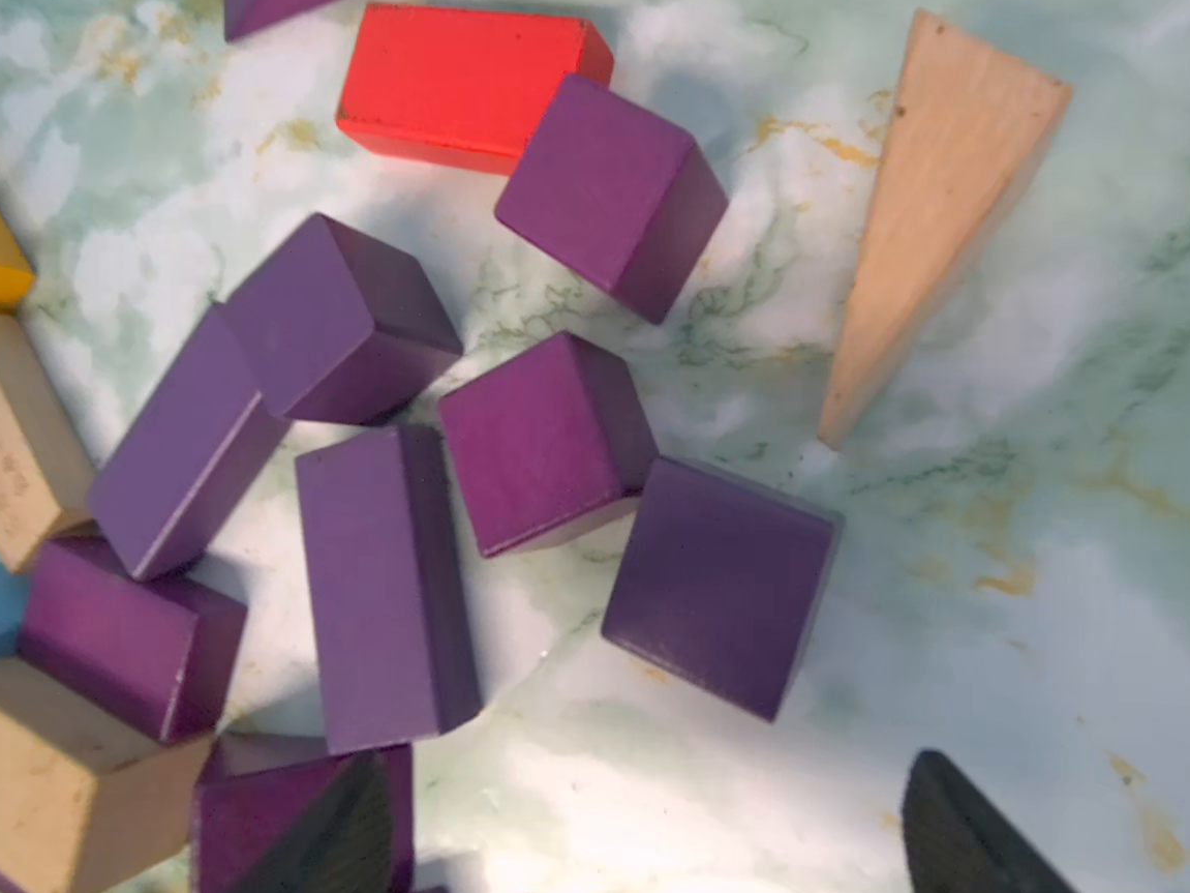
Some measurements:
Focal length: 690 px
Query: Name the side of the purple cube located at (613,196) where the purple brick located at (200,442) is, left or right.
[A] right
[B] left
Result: [B] left
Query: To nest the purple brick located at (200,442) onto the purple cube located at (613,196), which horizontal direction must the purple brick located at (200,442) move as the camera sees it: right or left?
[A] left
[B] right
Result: [B] right
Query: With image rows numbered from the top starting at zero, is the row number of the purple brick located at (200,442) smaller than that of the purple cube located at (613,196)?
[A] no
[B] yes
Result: [A] no
